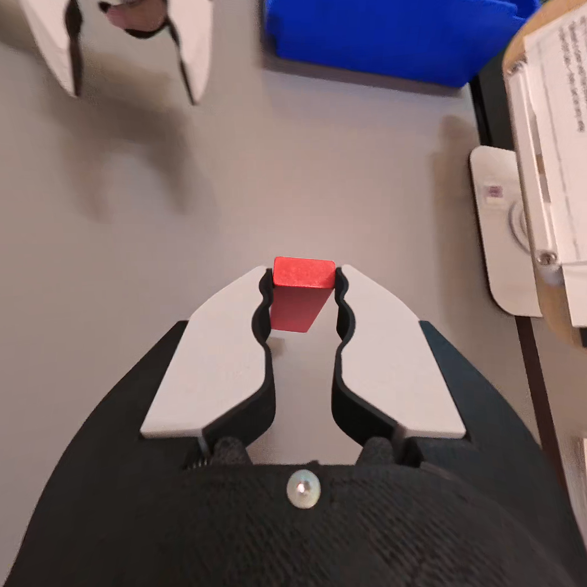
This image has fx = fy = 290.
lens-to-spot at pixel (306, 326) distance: 19.7 cm
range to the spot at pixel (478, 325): 30.8 cm
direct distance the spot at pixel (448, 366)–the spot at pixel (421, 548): 4.4 cm
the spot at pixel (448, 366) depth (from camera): 7.7 cm
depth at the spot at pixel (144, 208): 27.6 cm
